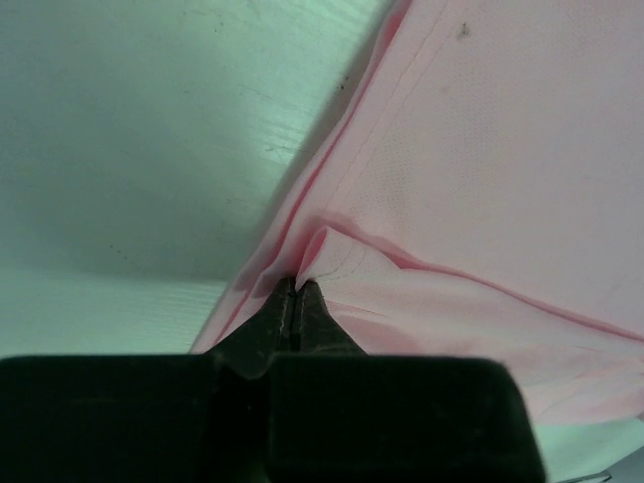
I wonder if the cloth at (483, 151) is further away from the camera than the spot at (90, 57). yes
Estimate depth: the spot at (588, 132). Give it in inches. approximately 5.8 inches
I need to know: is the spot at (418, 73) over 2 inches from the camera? yes
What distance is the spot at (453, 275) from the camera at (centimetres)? approximately 18.1 centimetres
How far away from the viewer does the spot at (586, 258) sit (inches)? approximately 8.2 inches
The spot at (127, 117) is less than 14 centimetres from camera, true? yes
